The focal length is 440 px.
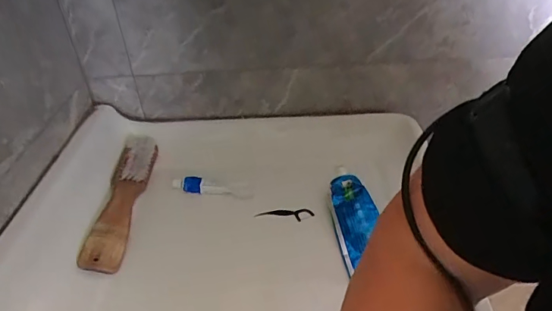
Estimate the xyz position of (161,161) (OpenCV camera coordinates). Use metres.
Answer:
(-0.154, 0.009, 0.583)

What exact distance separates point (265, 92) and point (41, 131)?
0.938 feet

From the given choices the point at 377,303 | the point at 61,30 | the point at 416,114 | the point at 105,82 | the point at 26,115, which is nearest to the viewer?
the point at 377,303

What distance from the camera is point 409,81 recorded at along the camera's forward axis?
62.3 cm

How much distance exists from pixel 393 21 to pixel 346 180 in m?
0.221

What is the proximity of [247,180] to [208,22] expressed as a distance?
20.8cm

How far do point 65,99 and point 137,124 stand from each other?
10.6 cm

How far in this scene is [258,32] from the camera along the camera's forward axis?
64.5cm

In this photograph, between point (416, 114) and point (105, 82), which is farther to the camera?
point (416, 114)

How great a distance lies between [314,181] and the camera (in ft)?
1.864

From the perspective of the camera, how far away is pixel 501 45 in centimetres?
58.9

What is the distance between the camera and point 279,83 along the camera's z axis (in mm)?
613

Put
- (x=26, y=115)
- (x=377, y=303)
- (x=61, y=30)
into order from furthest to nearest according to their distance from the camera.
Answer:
(x=61, y=30) > (x=26, y=115) > (x=377, y=303)

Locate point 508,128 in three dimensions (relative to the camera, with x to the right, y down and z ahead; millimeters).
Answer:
(141, -16, 264)

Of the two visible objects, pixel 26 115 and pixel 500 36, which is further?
pixel 500 36

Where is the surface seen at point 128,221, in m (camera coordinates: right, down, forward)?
(-0.172, 0.077, 0.508)

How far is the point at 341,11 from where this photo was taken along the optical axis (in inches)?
21.51

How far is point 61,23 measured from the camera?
521mm

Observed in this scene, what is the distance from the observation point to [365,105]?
0.639 m

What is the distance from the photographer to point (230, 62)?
1.961 feet

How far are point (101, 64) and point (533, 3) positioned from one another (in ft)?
1.842

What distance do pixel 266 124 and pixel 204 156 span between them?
98mm

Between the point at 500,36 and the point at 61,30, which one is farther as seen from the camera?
the point at 500,36
